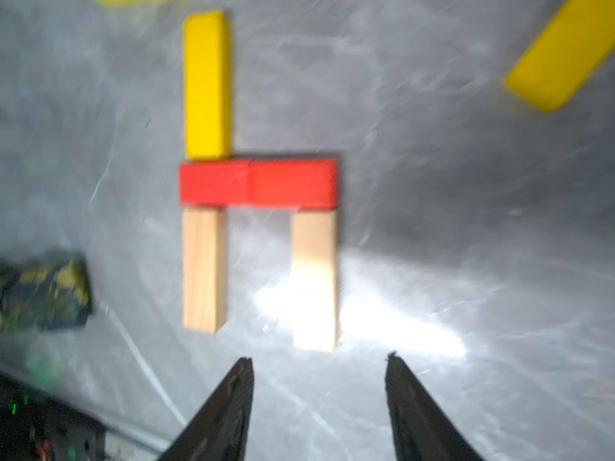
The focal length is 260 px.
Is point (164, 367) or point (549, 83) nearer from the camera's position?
point (549, 83)

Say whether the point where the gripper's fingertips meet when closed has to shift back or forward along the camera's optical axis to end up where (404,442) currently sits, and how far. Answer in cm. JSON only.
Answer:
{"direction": "back", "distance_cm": 2.5}

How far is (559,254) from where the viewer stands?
0.488 feet

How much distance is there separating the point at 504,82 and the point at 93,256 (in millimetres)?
348

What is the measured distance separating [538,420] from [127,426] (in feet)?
1.118

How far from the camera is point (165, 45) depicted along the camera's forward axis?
204 millimetres

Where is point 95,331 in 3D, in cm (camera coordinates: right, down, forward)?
(-20.8, 9.2, 25.5)

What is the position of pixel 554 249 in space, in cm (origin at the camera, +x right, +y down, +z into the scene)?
(14.3, 1.1, 14.9)

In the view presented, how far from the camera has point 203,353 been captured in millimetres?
224

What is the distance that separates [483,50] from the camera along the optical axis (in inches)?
5.80

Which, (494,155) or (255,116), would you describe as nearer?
(494,155)

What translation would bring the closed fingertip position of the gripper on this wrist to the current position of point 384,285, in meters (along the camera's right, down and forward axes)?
(0.052, -0.014, 0.082)

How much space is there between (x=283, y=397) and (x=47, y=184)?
0.293 metres

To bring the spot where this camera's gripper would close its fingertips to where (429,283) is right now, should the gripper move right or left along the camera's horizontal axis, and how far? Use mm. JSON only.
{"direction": "right", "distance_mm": 79}

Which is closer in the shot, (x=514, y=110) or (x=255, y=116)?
(x=514, y=110)

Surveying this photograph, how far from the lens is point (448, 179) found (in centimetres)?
16.0

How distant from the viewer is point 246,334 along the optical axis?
0.211 m

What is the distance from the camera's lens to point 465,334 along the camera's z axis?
0.548ft

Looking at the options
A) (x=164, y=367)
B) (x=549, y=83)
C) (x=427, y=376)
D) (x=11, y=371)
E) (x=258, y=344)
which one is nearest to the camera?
(x=549, y=83)

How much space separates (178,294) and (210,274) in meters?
0.051

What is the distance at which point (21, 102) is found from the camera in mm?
252

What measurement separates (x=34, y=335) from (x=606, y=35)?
50.6 centimetres

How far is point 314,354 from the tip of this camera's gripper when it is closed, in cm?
10.8

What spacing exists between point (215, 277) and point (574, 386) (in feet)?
0.785

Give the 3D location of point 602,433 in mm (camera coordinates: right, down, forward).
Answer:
(174, 112, 153)

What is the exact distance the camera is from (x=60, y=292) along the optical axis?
0.778 ft

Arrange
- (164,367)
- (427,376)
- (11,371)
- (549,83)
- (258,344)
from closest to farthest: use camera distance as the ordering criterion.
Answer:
(549,83) → (427,376) → (258,344) → (164,367) → (11,371)
